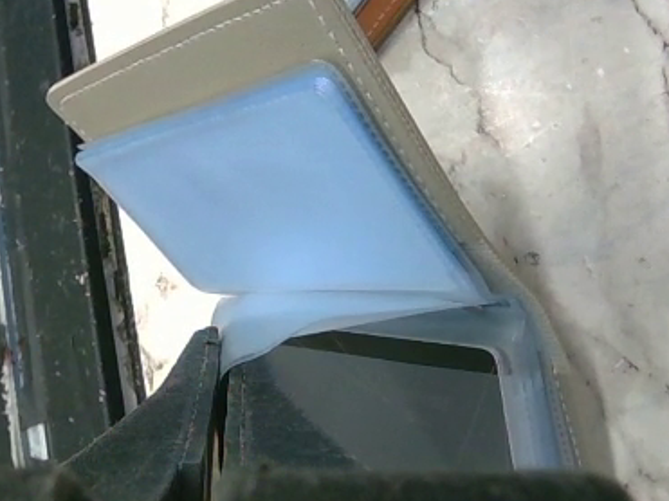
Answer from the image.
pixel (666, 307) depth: 17.9 centimeters.
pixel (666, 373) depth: 17.8 centimeters.
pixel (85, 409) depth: 30.0 centimeters.
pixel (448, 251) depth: 13.9 centimeters.
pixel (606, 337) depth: 18.6 centimeters.
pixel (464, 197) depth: 20.8 centimeters.
